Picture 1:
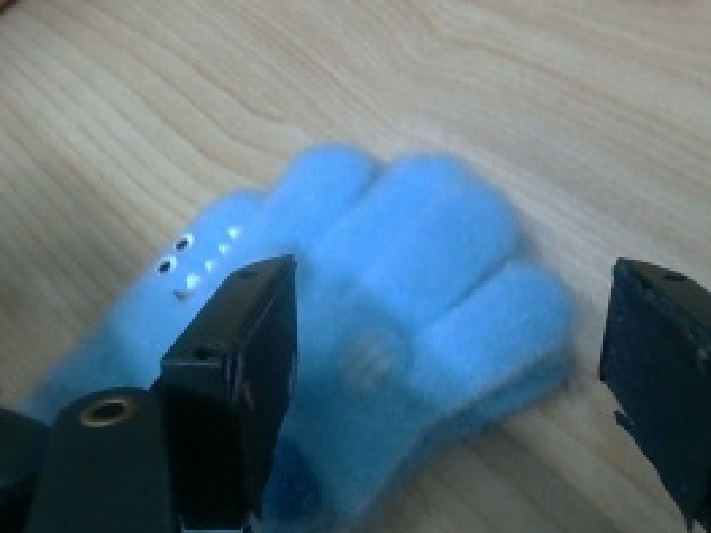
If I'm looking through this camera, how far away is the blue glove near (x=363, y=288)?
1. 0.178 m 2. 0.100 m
2. 0.100 m
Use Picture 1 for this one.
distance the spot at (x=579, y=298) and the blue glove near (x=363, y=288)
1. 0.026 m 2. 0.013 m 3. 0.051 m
3. 0.051 m
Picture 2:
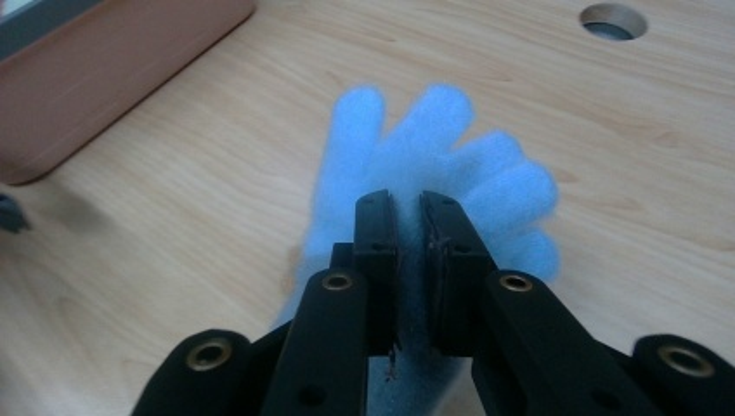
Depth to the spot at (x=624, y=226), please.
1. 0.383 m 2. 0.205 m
2. 0.205 m
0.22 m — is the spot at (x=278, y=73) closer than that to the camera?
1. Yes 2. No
2. No
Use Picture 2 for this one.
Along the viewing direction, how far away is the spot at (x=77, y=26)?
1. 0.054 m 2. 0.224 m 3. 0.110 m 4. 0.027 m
2. 0.224 m
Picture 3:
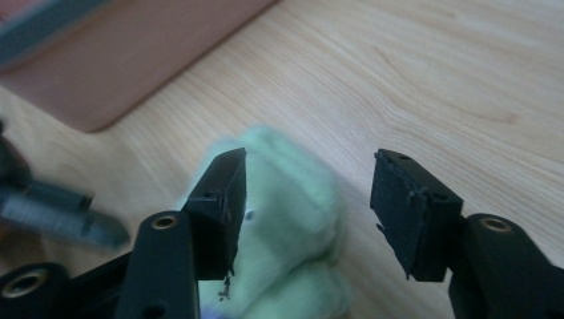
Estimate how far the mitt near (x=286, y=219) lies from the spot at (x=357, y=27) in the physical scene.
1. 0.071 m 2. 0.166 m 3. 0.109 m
2. 0.166 m
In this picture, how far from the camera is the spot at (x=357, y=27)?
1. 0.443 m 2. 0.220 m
2. 0.220 m
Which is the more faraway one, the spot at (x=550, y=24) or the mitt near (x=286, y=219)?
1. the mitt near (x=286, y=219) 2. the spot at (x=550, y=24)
2. the spot at (x=550, y=24)
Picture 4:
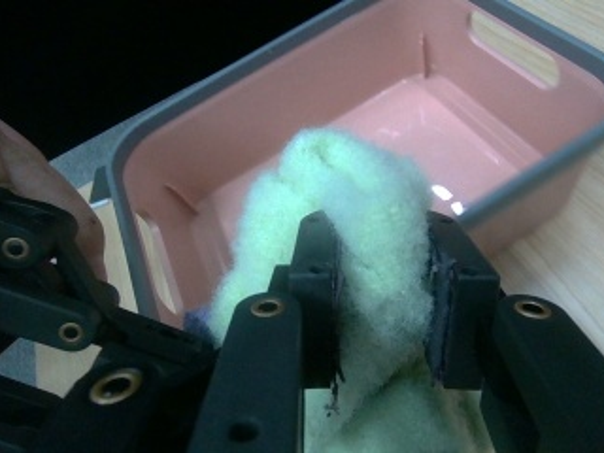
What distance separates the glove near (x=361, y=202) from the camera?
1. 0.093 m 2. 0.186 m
1. 0.093 m
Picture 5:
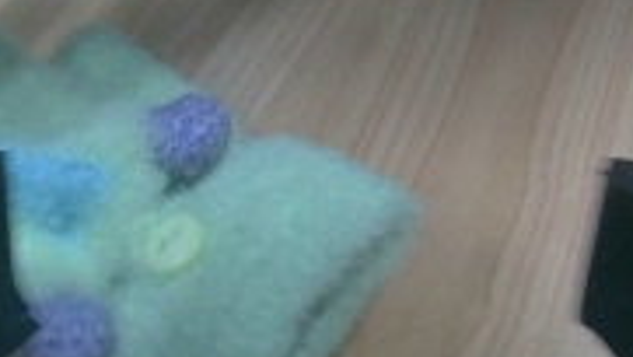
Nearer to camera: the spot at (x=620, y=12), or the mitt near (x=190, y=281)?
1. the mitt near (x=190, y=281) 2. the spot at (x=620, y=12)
1. the mitt near (x=190, y=281)
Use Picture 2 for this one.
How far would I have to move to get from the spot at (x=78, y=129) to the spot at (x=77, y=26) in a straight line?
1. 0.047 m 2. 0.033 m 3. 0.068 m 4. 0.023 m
3. 0.068 m
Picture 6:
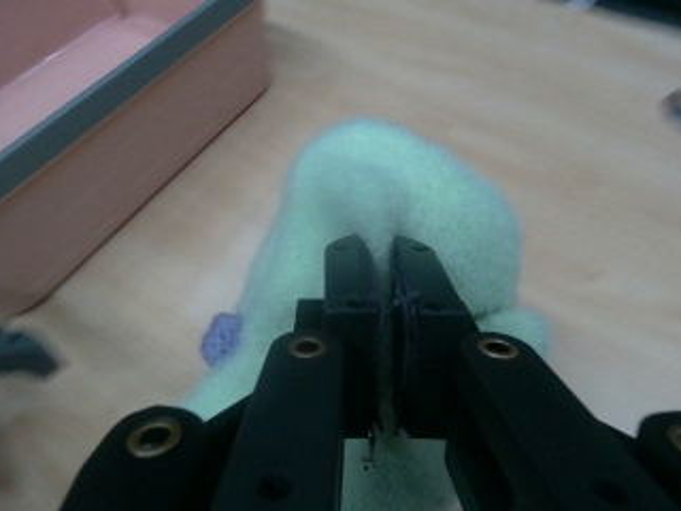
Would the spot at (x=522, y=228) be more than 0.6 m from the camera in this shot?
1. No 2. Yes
1. No
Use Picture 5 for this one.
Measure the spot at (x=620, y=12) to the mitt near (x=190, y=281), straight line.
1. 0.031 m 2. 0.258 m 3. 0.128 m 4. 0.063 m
3. 0.128 m
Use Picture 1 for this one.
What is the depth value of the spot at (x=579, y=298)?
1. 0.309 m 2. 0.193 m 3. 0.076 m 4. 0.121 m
4. 0.121 m
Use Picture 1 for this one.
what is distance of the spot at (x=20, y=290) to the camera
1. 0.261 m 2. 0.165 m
2. 0.165 m
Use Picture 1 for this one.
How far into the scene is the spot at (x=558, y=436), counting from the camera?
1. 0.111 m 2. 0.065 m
1. 0.111 m
